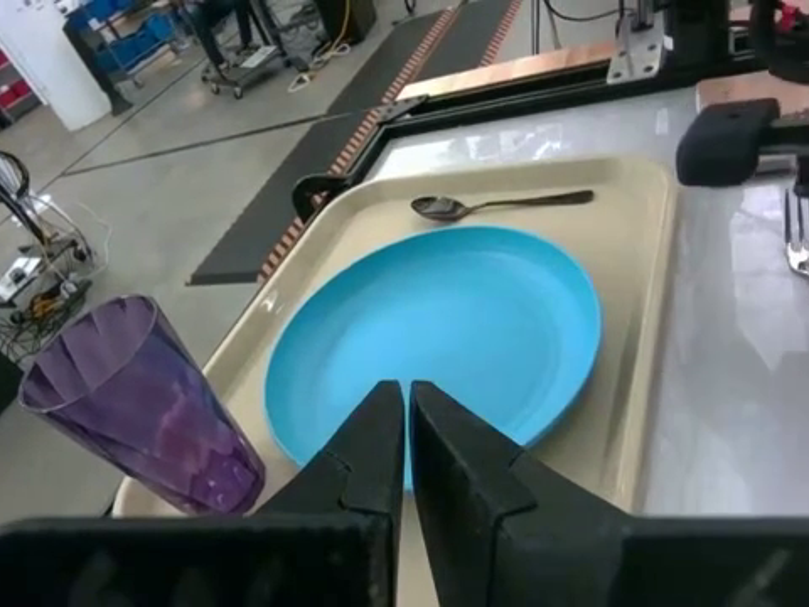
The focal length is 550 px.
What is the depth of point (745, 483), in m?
0.283
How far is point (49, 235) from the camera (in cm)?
353.4
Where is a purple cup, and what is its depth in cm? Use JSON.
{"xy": [112, 385], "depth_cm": 29.8}
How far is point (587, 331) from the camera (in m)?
0.357
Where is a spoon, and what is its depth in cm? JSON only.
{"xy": [439, 208], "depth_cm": 54.5}
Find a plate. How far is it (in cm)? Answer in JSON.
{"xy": [464, 309], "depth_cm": 45.0}
